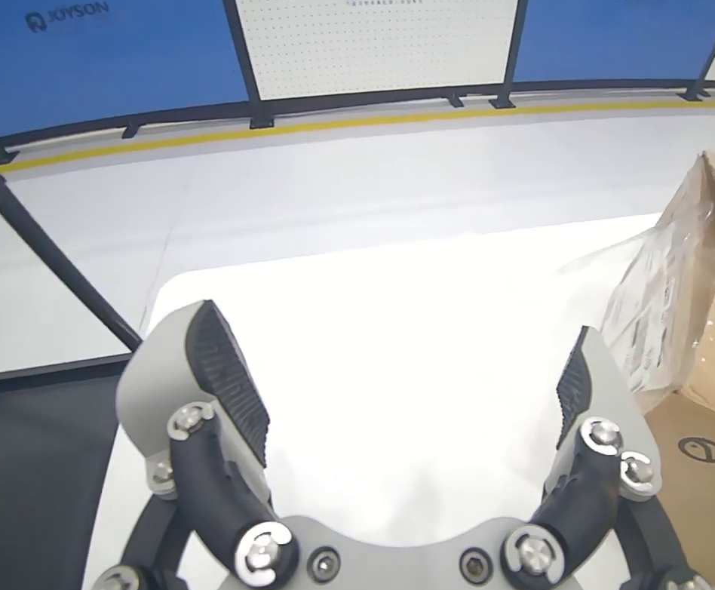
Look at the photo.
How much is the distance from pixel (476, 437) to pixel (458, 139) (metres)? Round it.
2.0
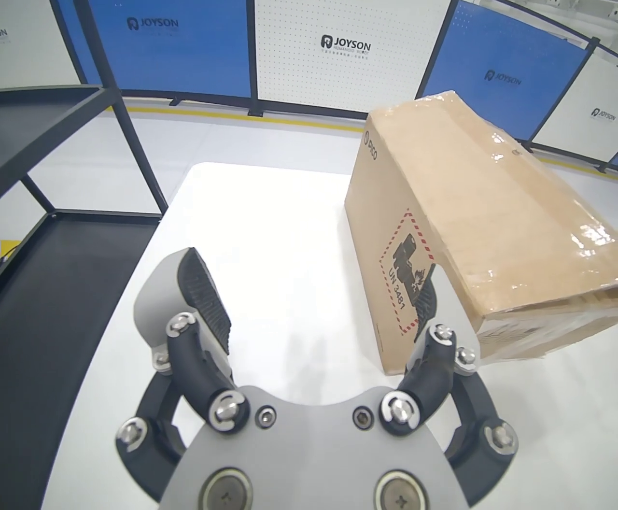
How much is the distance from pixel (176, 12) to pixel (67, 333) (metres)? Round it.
2.3
